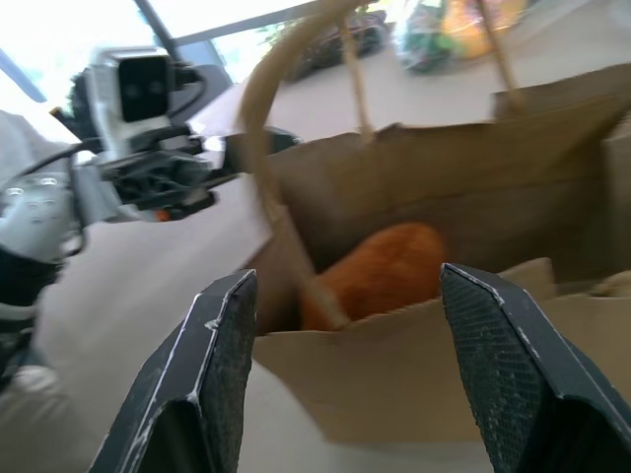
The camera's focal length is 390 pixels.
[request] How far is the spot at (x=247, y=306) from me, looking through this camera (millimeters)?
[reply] 90 mm
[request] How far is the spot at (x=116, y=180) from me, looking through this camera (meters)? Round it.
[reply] 0.23 m
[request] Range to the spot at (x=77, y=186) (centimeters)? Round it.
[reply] 30 cm
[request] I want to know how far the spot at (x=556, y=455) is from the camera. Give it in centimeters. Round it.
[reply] 6 cm
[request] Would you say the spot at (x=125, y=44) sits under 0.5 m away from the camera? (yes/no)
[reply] Yes
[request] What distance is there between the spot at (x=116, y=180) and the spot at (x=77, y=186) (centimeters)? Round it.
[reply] 10 cm
